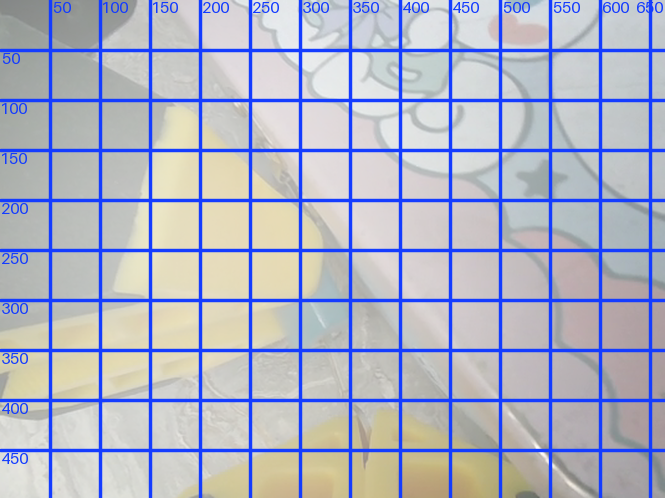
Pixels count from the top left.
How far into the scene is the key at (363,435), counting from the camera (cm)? 8.1
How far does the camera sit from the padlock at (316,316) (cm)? 10.0
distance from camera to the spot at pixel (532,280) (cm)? 6.3
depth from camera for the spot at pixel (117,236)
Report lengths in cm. 7.2
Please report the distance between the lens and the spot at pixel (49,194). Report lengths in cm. 7.3
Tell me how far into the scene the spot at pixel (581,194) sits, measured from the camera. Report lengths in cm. 6.7
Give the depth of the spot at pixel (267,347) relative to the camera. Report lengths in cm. 15.1
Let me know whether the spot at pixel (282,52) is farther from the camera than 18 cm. no
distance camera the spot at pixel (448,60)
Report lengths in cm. 8.1
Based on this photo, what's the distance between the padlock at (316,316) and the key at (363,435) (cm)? 2.7
